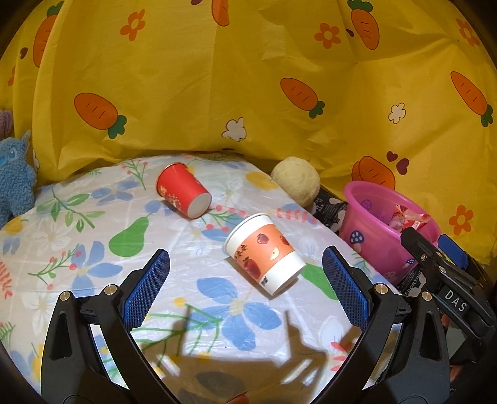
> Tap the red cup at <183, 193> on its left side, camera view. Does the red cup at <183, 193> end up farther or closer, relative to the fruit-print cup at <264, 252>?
closer
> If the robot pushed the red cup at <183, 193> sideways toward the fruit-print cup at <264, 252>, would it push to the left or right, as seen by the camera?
right
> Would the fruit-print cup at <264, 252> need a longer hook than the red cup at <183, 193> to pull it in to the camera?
no
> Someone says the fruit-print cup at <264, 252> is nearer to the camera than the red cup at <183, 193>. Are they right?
yes
